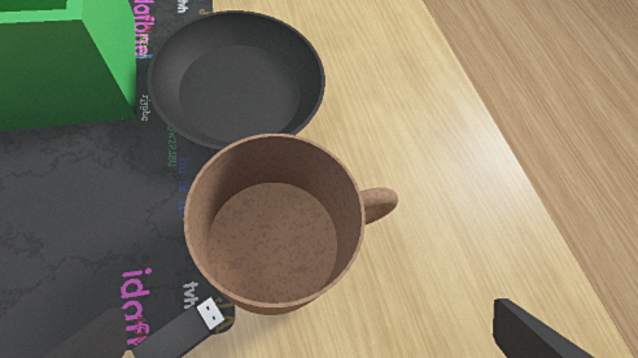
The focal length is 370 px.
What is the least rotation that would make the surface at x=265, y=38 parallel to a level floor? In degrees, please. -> 48
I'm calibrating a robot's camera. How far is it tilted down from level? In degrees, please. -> 66
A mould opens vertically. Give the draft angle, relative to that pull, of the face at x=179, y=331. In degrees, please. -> 90
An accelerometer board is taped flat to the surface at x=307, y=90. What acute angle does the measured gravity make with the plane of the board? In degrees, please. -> 42
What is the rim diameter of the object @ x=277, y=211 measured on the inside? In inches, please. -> 3
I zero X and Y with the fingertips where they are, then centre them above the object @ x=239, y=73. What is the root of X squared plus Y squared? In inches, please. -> 6
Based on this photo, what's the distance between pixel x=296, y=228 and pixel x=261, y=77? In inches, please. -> 5
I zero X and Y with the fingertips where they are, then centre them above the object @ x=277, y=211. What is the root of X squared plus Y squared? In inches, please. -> 2
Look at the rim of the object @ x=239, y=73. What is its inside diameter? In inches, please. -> 4
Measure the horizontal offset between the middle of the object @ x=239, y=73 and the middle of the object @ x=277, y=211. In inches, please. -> 4
